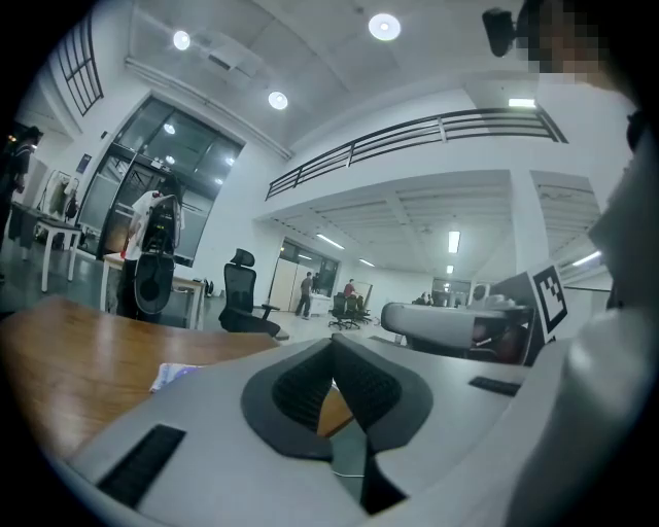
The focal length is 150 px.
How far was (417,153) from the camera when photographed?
1.411 m

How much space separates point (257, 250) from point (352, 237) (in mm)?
2717

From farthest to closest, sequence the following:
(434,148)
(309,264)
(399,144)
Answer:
1. (309,264)
2. (399,144)
3. (434,148)

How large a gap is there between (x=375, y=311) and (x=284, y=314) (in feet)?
9.932

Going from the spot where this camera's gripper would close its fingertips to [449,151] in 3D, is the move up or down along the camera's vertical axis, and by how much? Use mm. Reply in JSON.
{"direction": "up", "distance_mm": 1201}

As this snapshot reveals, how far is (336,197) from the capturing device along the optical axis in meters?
2.167

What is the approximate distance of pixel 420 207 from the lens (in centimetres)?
216.4

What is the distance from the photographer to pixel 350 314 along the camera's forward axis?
493.7 cm

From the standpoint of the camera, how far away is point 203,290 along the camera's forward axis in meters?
1.226

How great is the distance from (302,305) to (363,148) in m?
4.609

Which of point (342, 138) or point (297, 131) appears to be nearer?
point (342, 138)

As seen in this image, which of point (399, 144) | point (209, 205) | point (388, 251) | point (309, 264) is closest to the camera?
point (399, 144)

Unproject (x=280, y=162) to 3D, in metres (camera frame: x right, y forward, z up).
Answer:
(-1.549, 4.197, 3.107)

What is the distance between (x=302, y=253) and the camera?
548.8cm

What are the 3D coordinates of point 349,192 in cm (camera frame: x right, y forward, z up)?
(25.4, 198.0, 93.5)

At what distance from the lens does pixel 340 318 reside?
4.605 meters

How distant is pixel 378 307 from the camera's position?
5.136 m

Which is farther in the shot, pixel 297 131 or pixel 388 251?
pixel 388 251

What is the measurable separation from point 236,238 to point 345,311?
394.2cm

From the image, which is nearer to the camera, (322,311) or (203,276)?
(203,276)

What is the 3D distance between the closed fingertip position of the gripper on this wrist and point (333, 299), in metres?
5.405

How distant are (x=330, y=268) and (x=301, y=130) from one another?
4.426 metres

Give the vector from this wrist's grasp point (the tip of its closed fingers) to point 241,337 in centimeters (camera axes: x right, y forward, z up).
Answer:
(-41.4, 50.0, -28.8)

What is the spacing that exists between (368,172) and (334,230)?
220.0 cm

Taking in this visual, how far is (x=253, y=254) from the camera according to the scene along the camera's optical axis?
4.075 metres

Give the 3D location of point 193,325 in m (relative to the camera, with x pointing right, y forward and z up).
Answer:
(-1.298, 1.120, -0.601)

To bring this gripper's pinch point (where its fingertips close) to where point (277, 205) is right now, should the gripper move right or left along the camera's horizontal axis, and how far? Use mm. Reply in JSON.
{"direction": "left", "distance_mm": 1180}
